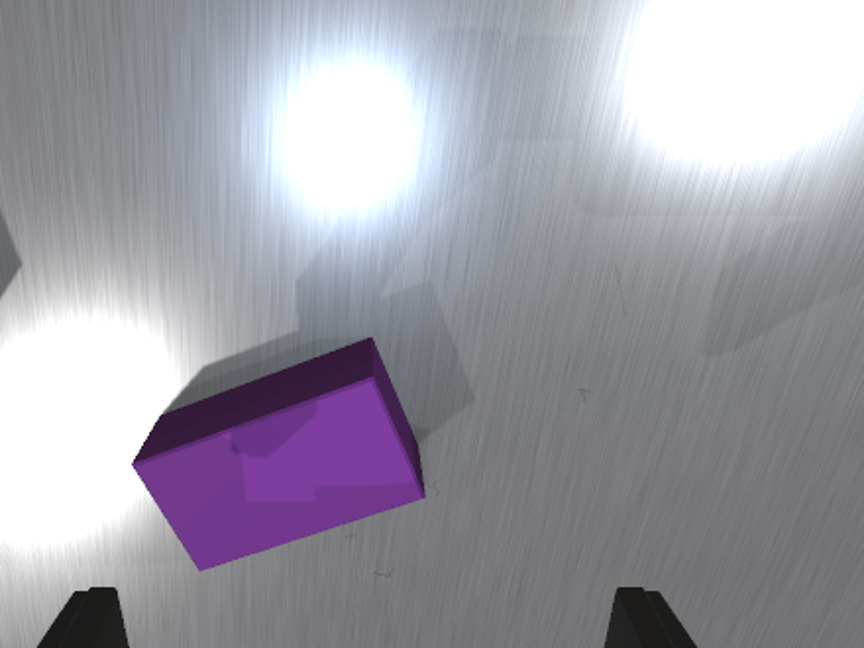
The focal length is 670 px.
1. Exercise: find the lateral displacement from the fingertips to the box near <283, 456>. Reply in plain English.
2.2cm to the left to line up with the box near <283, 456>.
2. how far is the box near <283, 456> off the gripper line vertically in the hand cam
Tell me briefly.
Estimate: 1.4cm up.
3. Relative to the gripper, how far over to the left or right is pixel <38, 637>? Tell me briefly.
12.0cm to the left, approximately.
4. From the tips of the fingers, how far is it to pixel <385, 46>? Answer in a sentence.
Pixel <385, 46> is 13.6cm away.
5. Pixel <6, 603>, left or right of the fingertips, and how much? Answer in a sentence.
It's 12.8cm to the left.
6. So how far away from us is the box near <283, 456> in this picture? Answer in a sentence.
The camera is 17.9cm from the box near <283, 456>.
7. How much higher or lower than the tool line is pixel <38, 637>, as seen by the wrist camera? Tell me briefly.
8.2cm down.
